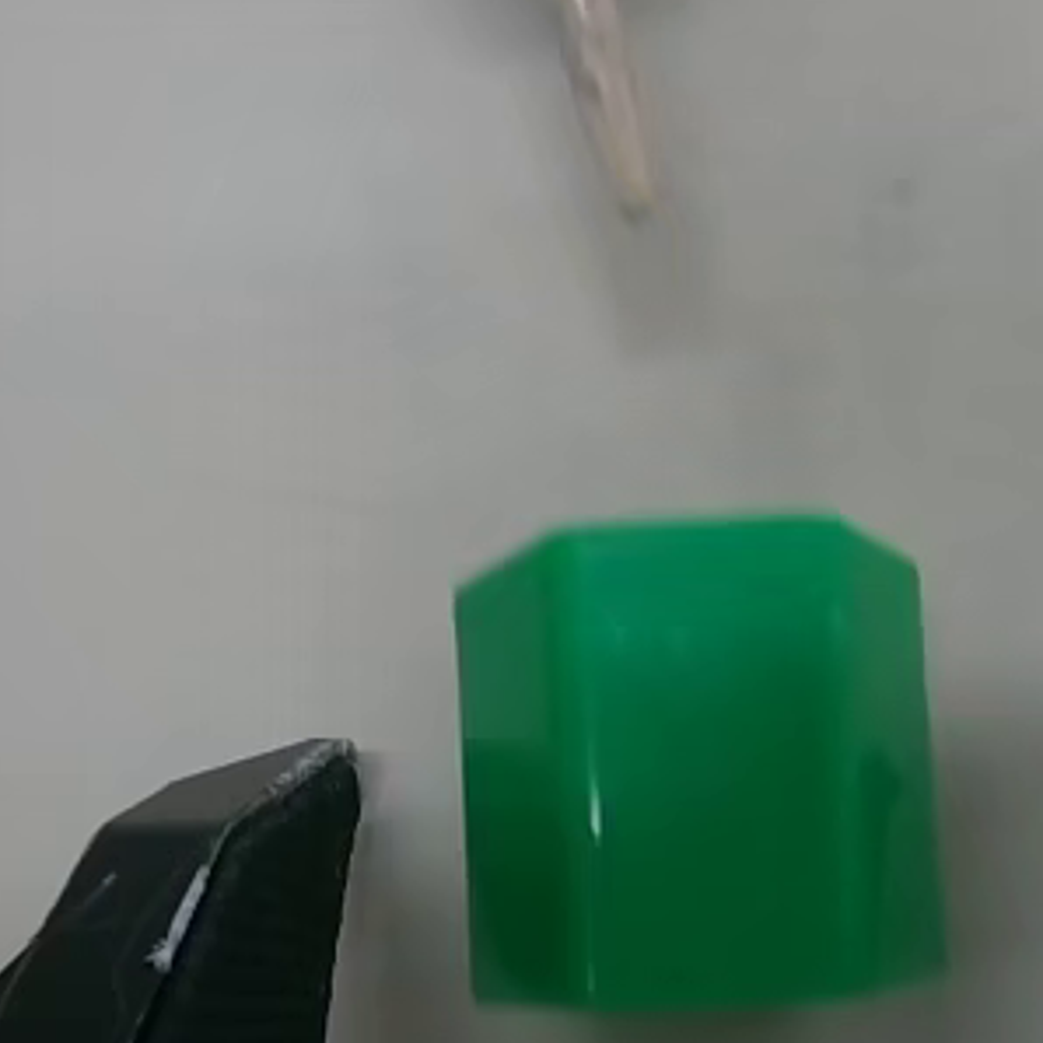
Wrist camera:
Question: Measured side to side, is the small green plastic cube larger than 5 cm? Reply YES or NO.
Answer: NO

